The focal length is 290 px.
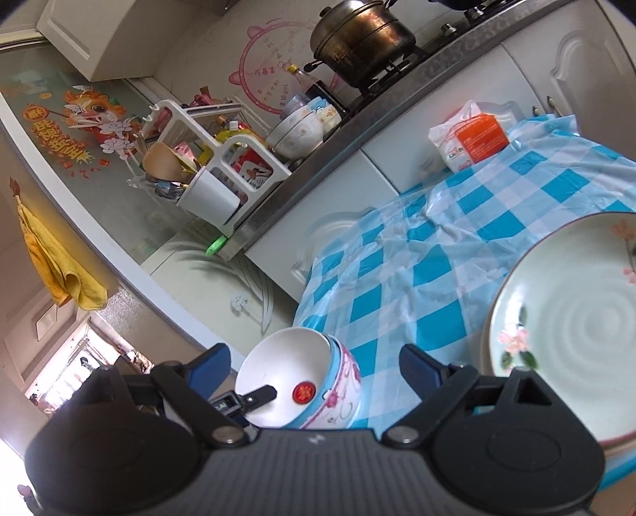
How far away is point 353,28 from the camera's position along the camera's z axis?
490 millimetres

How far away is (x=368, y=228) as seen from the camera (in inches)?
22.56

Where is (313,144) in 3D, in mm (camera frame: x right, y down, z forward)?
(-3, -267, 552)

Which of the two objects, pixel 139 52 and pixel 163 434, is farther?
pixel 139 52

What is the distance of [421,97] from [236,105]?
0.596 m

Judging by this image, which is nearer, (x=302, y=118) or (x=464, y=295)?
(x=464, y=295)

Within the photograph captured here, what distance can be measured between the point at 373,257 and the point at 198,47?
1050 mm

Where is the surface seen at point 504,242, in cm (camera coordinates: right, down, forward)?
(19.4, -3.6, 25.8)

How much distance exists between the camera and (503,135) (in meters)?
0.371

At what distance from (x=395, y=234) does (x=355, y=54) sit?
448 millimetres

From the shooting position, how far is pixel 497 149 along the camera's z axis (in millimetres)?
389

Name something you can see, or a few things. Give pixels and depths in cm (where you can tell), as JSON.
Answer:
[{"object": "grey countertop", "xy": [318, 158], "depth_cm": 53.4}, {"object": "yellow towel", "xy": [55, 262]}, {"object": "stockpot", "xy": [361, 35], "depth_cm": 49.8}]

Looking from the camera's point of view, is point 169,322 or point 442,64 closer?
point 442,64

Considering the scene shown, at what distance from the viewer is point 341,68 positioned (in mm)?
586

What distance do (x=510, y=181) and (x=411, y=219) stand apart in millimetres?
181

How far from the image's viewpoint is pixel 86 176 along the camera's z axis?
1.701ft

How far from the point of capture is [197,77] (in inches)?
34.70

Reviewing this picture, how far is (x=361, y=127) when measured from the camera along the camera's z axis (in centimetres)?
48.3
